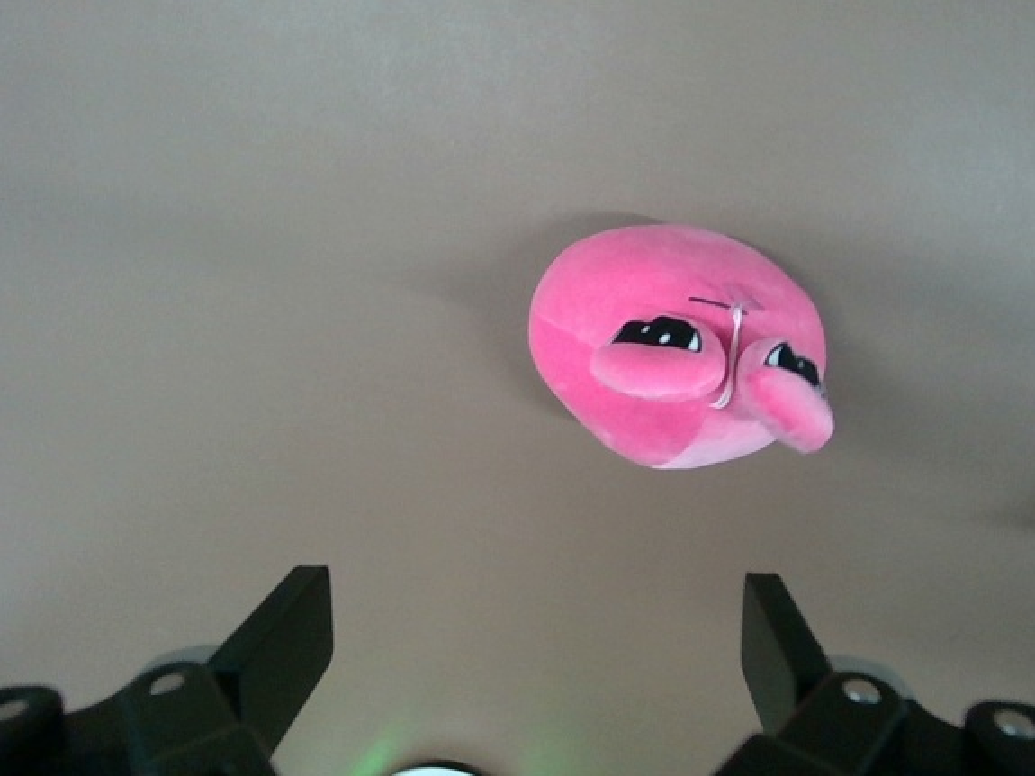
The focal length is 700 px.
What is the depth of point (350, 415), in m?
0.538
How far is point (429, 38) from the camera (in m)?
0.454
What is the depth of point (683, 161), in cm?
46.5
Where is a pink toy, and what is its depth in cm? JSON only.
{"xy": [674, 339], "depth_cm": 33.1}
